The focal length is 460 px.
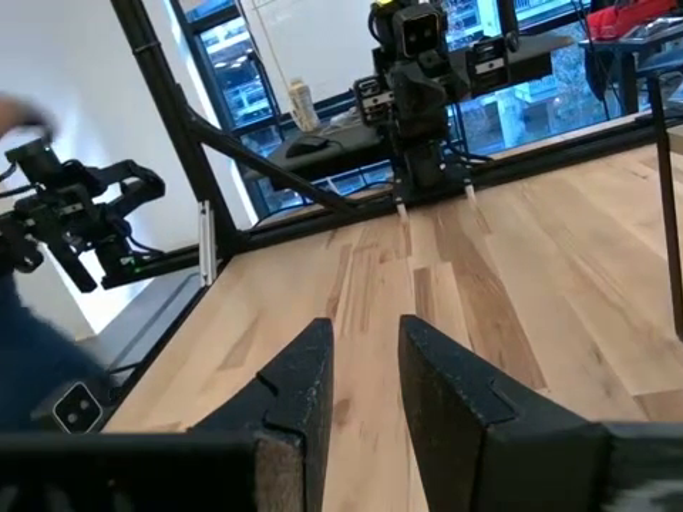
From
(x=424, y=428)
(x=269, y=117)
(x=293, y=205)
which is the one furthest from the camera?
(x=269, y=117)

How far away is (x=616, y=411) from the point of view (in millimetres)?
290

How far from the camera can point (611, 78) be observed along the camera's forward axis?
2493 mm

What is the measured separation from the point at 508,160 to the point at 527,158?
0.028 m

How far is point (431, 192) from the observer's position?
72.8cm

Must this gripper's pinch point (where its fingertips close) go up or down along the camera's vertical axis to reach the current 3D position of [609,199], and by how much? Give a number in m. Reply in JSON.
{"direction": "up", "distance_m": 0.085}

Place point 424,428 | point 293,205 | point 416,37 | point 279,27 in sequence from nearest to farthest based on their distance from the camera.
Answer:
point 424,428
point 416,37
point 293,205
point 279,27

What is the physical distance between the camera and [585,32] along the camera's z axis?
8.414ft

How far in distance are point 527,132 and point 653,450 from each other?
10.969 feet

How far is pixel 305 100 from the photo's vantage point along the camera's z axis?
1.514 m

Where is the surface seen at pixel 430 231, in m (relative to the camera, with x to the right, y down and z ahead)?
(0.122, -0.034, 0.642)

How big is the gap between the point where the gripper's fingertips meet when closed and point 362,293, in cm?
42.8

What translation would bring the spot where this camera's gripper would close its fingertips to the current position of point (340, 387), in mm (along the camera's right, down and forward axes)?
(-7, 93, 283)

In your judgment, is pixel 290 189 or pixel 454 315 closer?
pixel 454 315

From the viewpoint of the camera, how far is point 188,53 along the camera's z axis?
3.386 meters

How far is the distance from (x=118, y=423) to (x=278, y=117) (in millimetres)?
3225

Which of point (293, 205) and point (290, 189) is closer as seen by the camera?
point (290, 189)

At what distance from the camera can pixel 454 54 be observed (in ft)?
1.724

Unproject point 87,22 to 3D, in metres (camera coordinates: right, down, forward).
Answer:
(-1.570, -1.446, 2.766)

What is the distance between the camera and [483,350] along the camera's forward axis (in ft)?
1.245

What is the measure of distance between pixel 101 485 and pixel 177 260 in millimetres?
860

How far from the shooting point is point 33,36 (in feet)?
8.725

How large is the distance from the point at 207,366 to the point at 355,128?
2.849 feet

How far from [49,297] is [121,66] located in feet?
4.988

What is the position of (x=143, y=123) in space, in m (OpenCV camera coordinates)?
(-1.328, -0.890, 3.024)

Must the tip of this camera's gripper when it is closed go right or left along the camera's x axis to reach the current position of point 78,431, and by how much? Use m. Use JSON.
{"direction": "left", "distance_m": 0.250}

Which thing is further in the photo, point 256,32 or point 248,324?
point 256,32
